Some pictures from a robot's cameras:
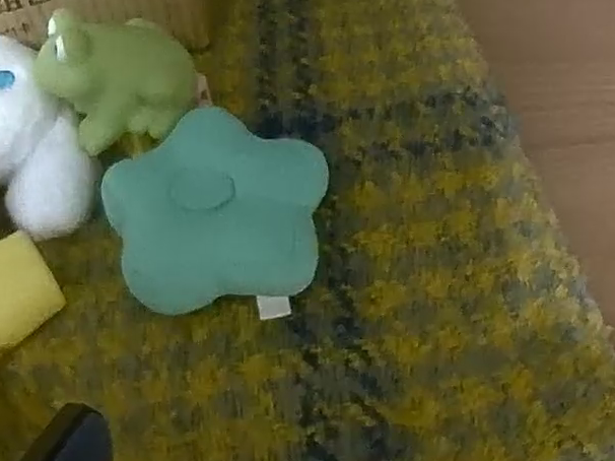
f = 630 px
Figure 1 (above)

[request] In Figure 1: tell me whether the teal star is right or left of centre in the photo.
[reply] Left.
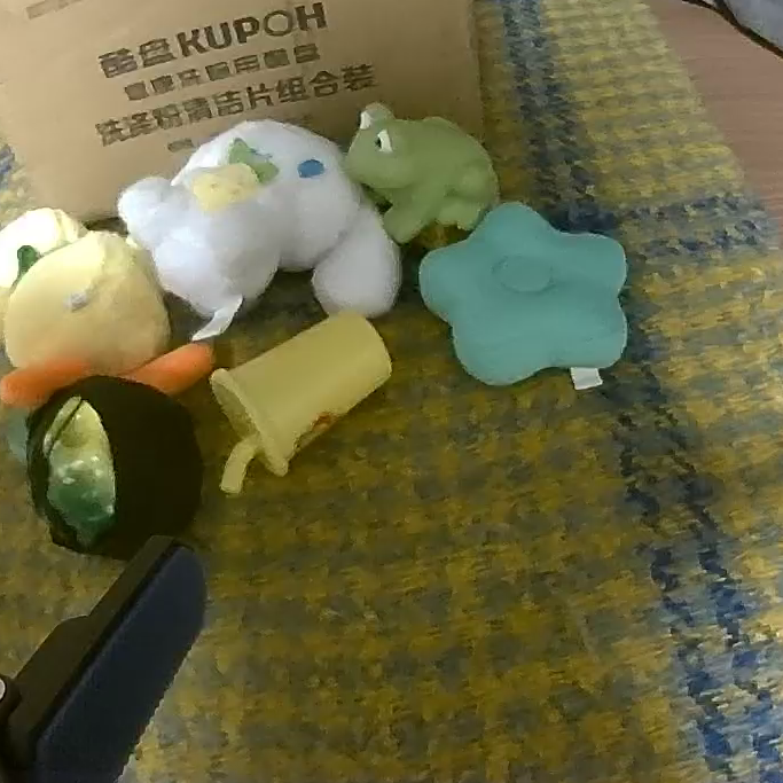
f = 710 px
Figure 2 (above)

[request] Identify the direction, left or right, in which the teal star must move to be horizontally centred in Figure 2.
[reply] Left.
